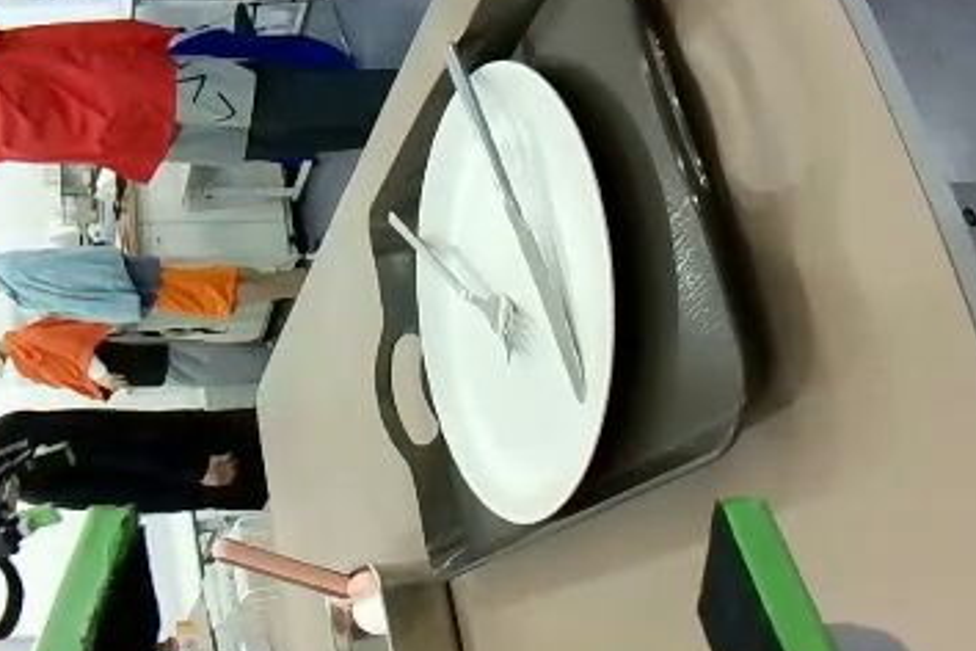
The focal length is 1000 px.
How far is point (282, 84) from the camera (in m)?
2.698
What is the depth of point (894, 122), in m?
0.314
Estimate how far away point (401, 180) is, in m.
0.717
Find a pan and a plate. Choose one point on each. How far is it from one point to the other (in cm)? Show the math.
Pan: at (395, 644), depth ≈ 67.5 cm
Plate: at (516, 288), depth ≈ 56.9 cm
Gap across the image ≈ 26.6 cm
Depth gap = 67.5 - 56.9 = 10.6 cm
Distance = √(gap across the image² + depth gap²) = √(26.6² + 10.6²) = 28.6 cm
